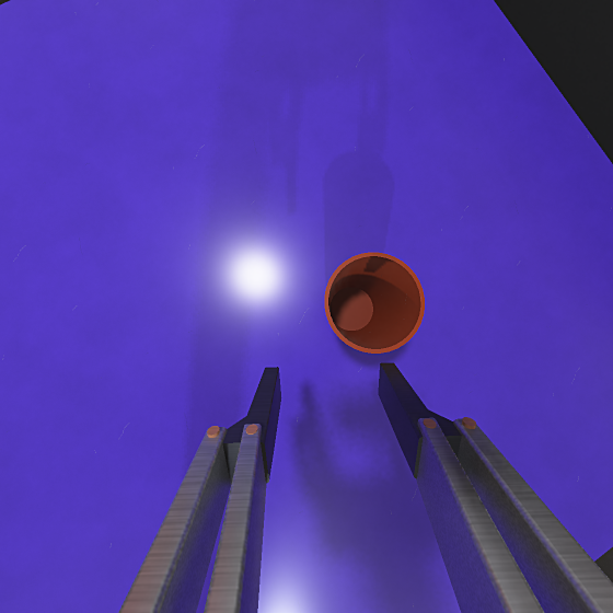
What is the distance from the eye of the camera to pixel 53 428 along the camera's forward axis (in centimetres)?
23.3

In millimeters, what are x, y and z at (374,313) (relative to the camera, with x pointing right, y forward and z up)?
(68, 243, -7)

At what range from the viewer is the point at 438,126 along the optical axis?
27.0cm

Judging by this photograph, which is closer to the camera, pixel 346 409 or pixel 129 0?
pixel 346 409

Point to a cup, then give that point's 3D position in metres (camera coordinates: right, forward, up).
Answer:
(374, 302), at (0.068, 0.243, 0.004)

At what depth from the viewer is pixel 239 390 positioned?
241 millimetres

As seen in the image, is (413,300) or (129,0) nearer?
(413,300)

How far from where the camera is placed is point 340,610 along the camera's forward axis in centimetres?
23.0

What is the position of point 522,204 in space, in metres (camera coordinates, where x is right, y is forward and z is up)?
(0.237, 0.266, 0.112)

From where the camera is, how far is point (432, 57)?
0.275 meters

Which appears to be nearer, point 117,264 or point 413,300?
point 413,300

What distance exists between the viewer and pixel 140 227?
0.819 feet

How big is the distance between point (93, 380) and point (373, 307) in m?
0.285

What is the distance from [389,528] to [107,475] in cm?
27.5

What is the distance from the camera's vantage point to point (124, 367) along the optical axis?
239 mm

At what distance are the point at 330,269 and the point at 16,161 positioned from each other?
341 mm

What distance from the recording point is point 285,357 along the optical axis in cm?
24.5

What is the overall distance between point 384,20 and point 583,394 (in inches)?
18.24
